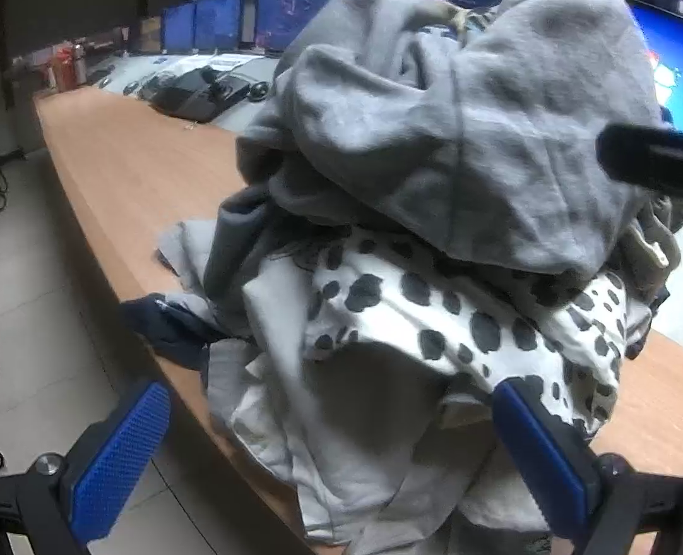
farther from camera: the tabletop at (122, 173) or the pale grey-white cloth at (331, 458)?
The tabletop is more distant.
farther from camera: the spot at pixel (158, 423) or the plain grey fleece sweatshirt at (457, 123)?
The plain grey fleece sweatshirt at (457, 123) is more distant.
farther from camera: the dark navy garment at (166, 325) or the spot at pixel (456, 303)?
The dark navy garment at (166, 325) is more distant.
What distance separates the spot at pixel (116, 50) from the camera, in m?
Around 1.258 metres.
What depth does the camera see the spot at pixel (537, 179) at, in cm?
Estimated at 12.1 centimetres.
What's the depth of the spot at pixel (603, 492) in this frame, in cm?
It's 5.5 centimetres away.
